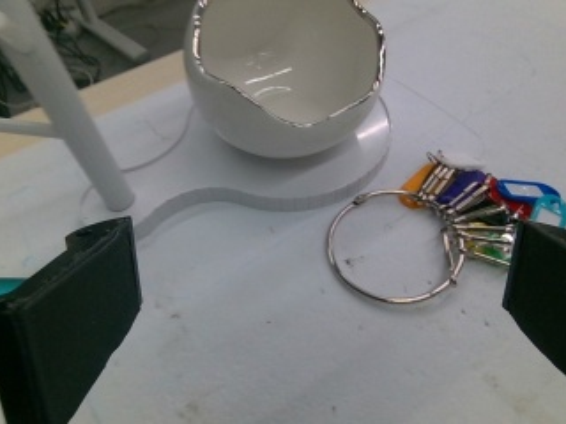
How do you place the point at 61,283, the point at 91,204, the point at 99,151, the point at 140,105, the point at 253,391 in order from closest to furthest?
the point at 61,283
the point at 253,391
the point at 99,151
the point at 91,204
the point at 140,105

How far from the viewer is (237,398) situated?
0.208m

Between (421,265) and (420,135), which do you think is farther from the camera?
(420,135)

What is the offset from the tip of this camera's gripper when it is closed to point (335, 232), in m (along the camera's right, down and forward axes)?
(0.027, 0.007, 0.156)

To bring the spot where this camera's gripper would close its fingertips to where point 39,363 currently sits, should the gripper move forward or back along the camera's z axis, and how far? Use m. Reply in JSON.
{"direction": "back", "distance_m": 0.057}

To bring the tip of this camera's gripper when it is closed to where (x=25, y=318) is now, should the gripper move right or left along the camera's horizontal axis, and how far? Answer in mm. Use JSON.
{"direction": "left", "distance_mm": 46}

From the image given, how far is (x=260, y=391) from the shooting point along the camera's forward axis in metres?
0.210

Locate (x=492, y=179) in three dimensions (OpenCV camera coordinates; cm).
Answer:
(15.0, -2.3, 27.3)

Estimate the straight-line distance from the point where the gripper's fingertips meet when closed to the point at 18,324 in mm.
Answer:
77

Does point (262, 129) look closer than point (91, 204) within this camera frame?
Yes

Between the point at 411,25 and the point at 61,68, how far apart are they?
1.211 feet

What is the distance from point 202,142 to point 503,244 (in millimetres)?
228

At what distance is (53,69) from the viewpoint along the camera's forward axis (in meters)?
0.185

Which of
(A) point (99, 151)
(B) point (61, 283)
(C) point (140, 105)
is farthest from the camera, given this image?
(C) point (140, 105)

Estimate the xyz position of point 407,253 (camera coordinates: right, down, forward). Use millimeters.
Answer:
(84, 28, 258)

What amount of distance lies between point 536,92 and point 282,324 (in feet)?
1.041

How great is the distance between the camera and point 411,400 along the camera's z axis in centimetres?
20.5

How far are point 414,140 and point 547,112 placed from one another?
0.419 feet

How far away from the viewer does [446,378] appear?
0.693ft

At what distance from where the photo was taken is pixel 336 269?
0.250m

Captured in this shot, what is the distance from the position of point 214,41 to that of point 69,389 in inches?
9.89

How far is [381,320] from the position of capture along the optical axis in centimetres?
23.1

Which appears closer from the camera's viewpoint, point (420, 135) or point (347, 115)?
point (347, 115)

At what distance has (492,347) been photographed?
0.220 metres

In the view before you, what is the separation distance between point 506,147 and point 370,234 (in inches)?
5.77

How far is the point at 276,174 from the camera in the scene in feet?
0.931

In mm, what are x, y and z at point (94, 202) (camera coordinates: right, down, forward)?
(-134, -7, 273)
